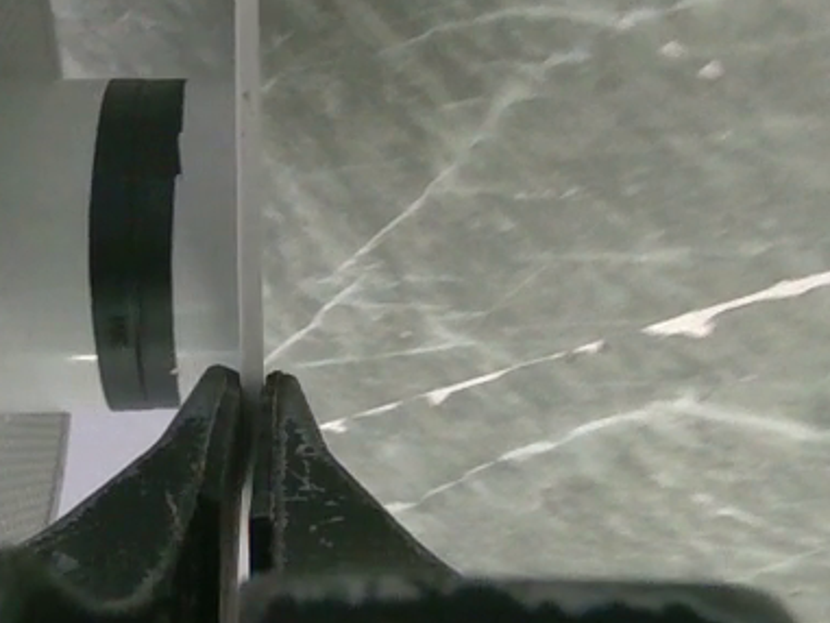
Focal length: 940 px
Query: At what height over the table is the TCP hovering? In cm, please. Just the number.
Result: 14.9
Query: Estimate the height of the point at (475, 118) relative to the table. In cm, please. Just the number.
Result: 0.0
